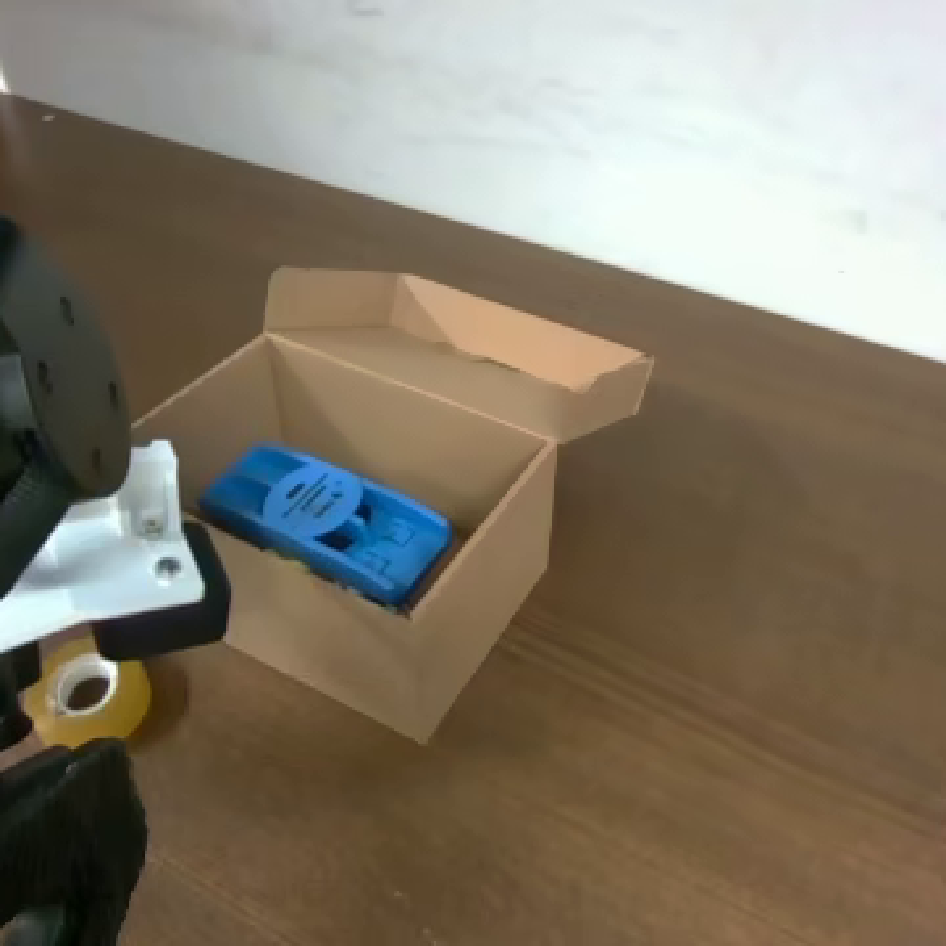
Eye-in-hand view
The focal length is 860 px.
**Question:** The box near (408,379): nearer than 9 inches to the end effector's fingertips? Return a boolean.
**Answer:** false

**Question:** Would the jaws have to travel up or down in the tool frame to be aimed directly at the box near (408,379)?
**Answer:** down

